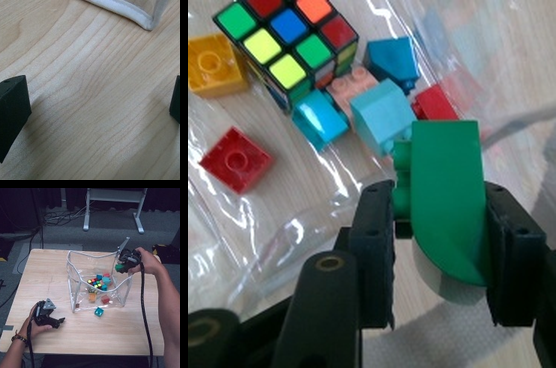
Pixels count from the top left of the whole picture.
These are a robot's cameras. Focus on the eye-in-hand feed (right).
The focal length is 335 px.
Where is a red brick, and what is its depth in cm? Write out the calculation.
Pixel: (236, 158)
Endpoints: (217, 144), (257, 179)
Size in the image = √((257 − 217)² + (179 − 144)²) = 53 px
Real size ≈ 3.3 cm
Distance = focal length × real size / size in the image = 335 × 3.3 / 53 = 20.9 cm
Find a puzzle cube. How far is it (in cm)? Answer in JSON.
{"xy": [285, 42], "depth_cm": 18.3}
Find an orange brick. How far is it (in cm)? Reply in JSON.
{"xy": [211, 65], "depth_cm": 21.0}
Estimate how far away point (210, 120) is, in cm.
22.7
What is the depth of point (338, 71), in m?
0.21
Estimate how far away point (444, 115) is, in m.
0.23
